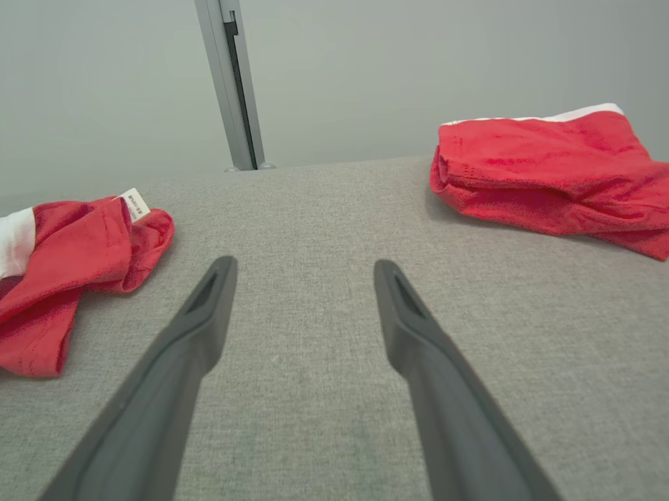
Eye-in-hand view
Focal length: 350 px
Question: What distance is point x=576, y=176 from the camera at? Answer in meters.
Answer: Around 0.232 metres.

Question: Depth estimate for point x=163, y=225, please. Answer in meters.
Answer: The depth is 0.249 metres.

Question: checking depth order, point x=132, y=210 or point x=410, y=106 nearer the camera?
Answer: It's point x=132, y=210.

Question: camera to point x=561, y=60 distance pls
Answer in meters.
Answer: Somewhere near 0.577 metres.

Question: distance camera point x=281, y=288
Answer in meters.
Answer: 0.214 metres or so.

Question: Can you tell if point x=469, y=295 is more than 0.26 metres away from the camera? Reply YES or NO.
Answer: NO

